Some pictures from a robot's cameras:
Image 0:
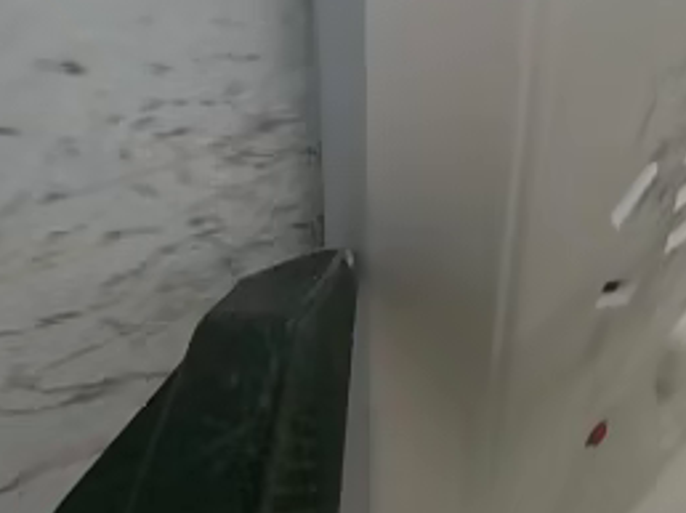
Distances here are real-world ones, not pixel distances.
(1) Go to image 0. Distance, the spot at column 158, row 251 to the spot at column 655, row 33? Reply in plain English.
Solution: Straight-line distance, the spot at column 158, row 251 to the spot at column 655, row 33: 50 millimeters.
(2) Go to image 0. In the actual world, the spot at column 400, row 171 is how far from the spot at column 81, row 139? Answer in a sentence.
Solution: The distance of the spot at column 400, row 171 from the spot at column 81, row 139 is about 26 millimeters.
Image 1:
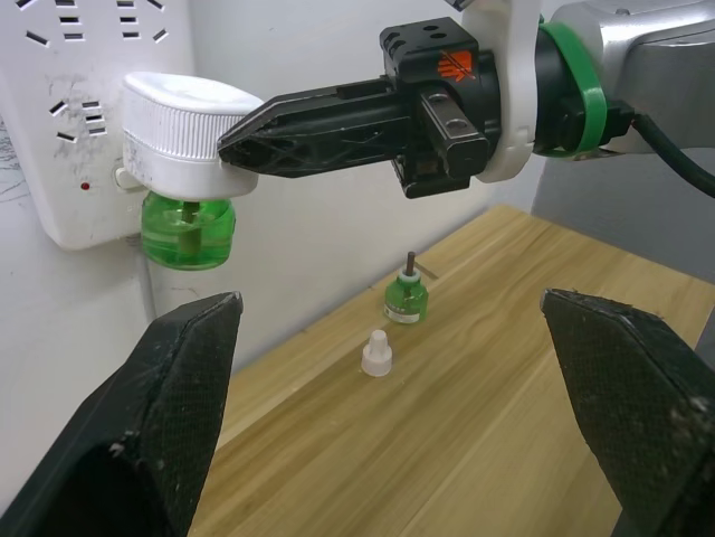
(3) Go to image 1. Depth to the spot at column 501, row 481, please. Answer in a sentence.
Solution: The estimated depth of the spot at column 501, row 481 from the camera is 341 millimeters.
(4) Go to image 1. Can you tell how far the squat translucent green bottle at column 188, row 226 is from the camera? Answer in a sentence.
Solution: From where the picture was taken, the squat translucent green bottle at column 188, row 226 is about 208 millimeters away.
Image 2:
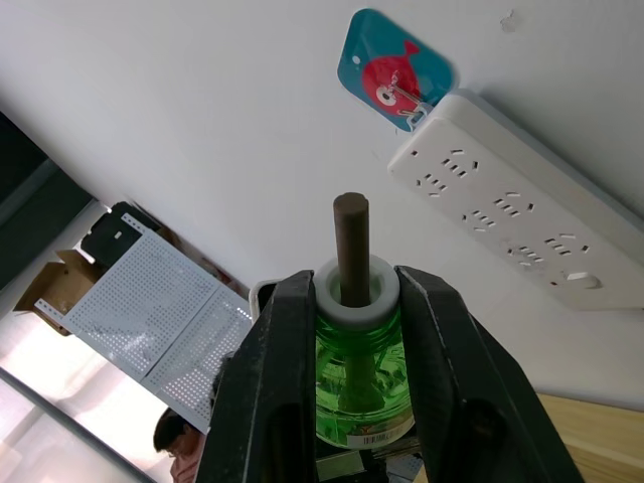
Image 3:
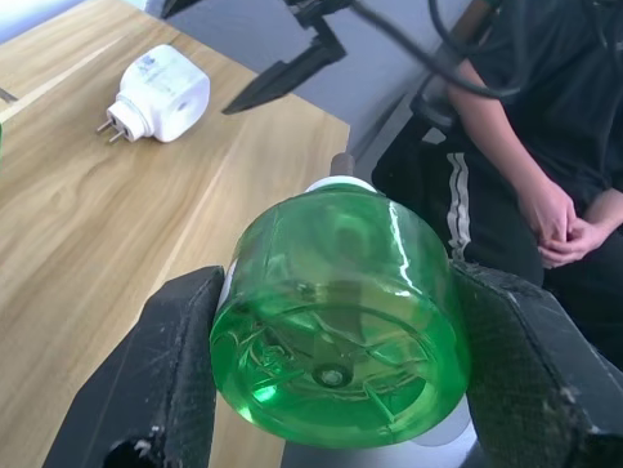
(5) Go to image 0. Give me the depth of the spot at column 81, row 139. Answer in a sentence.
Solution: In camera coordinates, the spot at column 81, row 139 has a depth of 89 millimeters.
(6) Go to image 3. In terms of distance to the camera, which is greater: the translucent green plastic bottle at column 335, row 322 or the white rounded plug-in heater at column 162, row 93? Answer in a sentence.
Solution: Given the translucent green plastic bottle at column 335, row 322 and the white rounded plug-in heater at column 162, row 93, the farther one from the lens is the white rounded plug-in heater.
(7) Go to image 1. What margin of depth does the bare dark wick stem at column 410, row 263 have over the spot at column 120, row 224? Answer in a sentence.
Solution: The extra depth of the bare dark wick stem at column 410, row 263 over the spot at column 120, row 224 is 220 millimeters.
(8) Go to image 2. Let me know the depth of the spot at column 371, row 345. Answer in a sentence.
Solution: The depth at the spot at column 371, row 345 is 91 millimeters.
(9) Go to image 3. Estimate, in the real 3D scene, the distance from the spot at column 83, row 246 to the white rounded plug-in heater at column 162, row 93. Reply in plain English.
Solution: Straight-line distance, the spot at column 83, row 246 to the white rounded plug-in heater at column 162, row 93: 138 millimeters.
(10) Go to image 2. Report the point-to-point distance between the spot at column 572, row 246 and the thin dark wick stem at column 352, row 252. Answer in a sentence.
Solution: The real-world distance between the spot at column 572, row 246 and the thin dark wick stem at column 352, row 252 is approximately 193 millimeters.
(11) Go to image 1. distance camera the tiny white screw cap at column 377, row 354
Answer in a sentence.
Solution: The depth at the tiny white screw cap at column 377, row 354 is 425 millimeters.
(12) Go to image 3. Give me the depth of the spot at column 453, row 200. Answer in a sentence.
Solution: From where the picture was taken, the spot at column 453, row 200 is about 942 millimeters away.
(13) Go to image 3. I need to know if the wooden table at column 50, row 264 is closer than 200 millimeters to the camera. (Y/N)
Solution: N.
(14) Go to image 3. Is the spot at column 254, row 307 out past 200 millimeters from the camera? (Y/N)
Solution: N.
